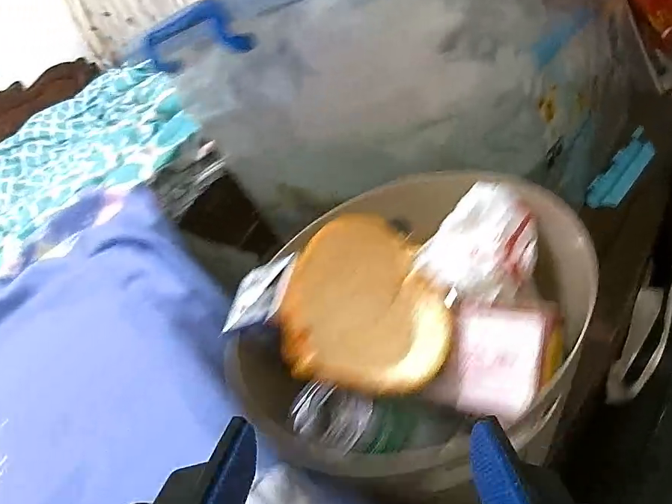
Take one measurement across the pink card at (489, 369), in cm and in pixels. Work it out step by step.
Actual span ≈ 6.1 cm
Edges: (471, 414), (515, 309)
Apparent span = √((515 − 471)² + (414 − 309)²) = 114 px
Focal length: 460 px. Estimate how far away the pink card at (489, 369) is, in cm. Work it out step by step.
Distance = focal length × actual span ÷ apparent span = 460 × 6.1 ÷ 114 = 24.6 cm
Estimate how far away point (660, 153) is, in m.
0.548
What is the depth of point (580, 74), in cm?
38.9
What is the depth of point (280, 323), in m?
0.237
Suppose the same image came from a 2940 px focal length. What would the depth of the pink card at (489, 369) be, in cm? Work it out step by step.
Distance = focal length × actual span ÷ apparent span = 2940 × 6.1 ÷ 114 = 157.3 cm
